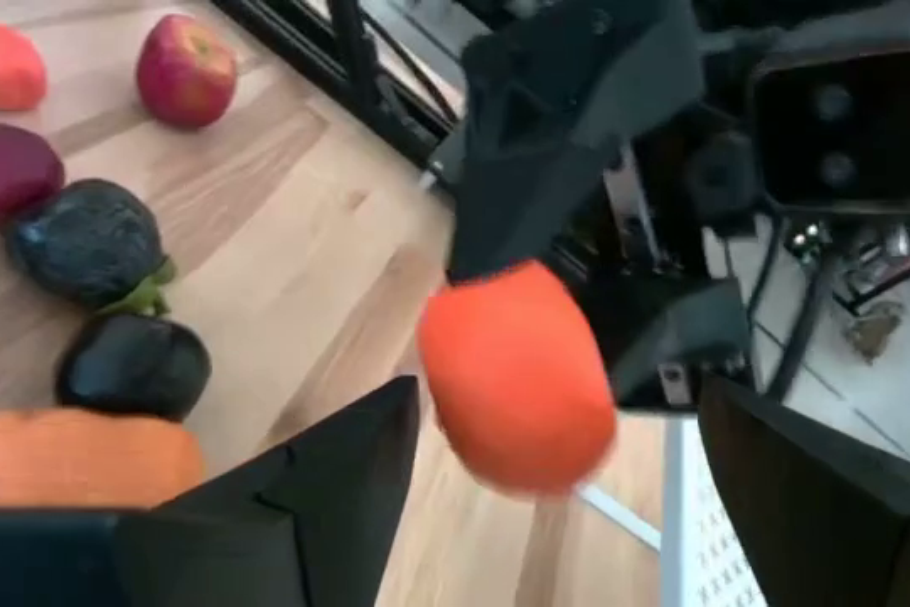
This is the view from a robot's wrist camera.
How far sideways must you move the gripper to be aligned with the red fruit at x=189, y=76? Give it in cm.

20.8cm to the left

Along the line the hand is pointing, how far ahead of the fingertips does the red fruit at x=189, y=76 lie? Give it in cm.

About 26.5cm

